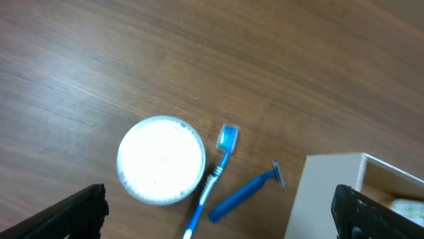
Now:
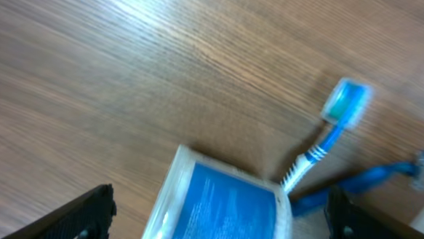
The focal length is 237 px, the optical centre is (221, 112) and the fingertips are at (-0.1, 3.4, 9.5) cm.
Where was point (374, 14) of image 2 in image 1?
[232, 91]
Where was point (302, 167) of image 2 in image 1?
[210, 182]
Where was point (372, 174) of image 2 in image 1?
[254, 182]
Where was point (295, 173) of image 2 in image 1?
[207, 188]
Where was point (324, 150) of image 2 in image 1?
[222, 169]
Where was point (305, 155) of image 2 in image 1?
[211, 174]
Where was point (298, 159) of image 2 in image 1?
[208, 178]
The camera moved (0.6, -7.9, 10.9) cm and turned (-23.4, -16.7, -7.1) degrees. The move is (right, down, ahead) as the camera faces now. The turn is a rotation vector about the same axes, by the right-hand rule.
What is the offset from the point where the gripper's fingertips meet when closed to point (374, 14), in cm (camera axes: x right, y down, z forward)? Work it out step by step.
Same point in image 1: (232, 91)
Lens distortion: small
With the camera's turn undone = (232, 91) rotated by (23.4, 16.7, 7.1) degrees = (322, -15)
Disparity in x = 322 - 374 = -52 px
Pixels from centre = 322 - 221 = 101 px
Depth = (focal length * move right - pixels from centre * move ahead) / disparity = (237 * 0.6 - 101 * 10.9) / (-52) = (142.2 - 1100.9) / (-52) = -958.7 / (-52) = 18.4 cm
Right of the camera ≈ 12.0 cm
Down from the camera ≈ -7.7 cm
Offset = (right, down, depth) - fingertips = (12.0, -7.7, 18.4) - (-0.1, 3.4, 9.5) = (12.1, -11.1, 8.9) cm
If I closed now, would that point be between the fingertips? no
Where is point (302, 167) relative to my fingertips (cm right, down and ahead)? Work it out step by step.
Same point in image 1: (210, 182)
Lens distortion: small
With the camera's turn undone = (210, 182) rotated by (23.4, 16.7, 7.1) degrees = (278, 86)
Disparity in y = 86 - 167 = -81 px
Pixels from centre = 86 - 112 = -26 px
Depth = (focal length * move down - pixels from centre * move ahead) / disparity = (237 * (-7.9) - (-26) * 10.9) / (-81) = (-1872.3 - (-283.4)) / (-81) = -1588.9 / (-81) = 19.6 cm
Right of the camera = (x - centre x) * depth / focal length = (302 - 221) * 19.6 / 237 = 6.7 cm
Down from the camera = (y - centre y) * depth / focal length = (167 - 112) * 19.6 / 237 = 4.5 cm
Offset = (right, down, depth) - fingertips = (6.7, 4.5, 19.6) - (-0.1, 3.4, 9.5) = (6.8, 1.1, 10.1) cm
If I closed now, would that point be between the fingertips? no
